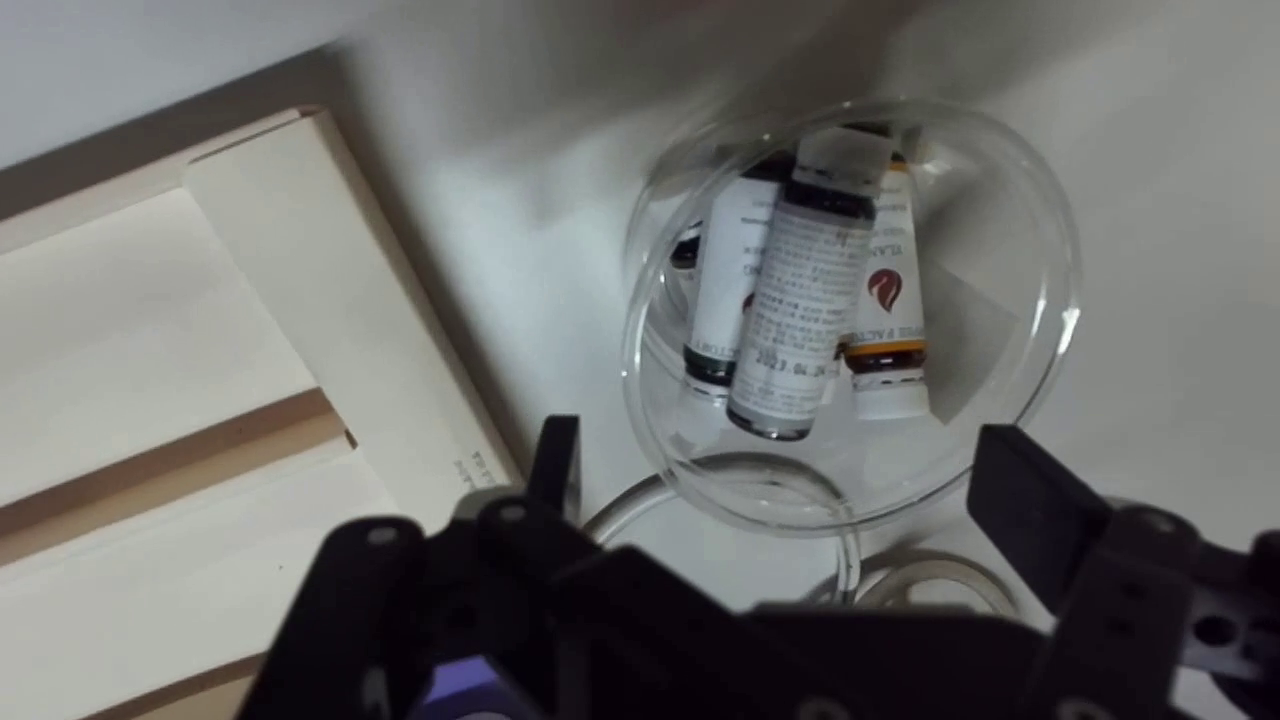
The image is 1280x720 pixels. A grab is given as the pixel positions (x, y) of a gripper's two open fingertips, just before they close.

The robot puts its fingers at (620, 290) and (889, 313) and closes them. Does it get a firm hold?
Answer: Yes

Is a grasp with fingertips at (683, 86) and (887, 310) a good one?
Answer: Yes

